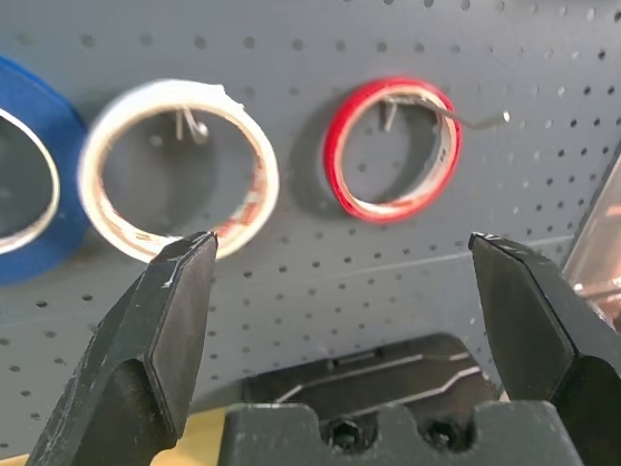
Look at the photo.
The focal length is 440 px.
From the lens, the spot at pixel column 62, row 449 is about 63 millimetres away.
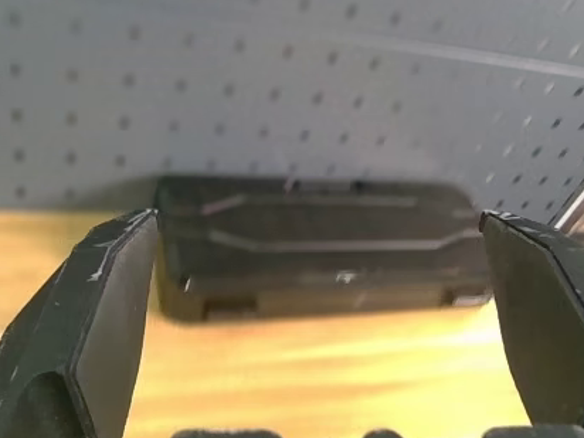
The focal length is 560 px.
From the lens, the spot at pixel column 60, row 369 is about 72 millimetres away.
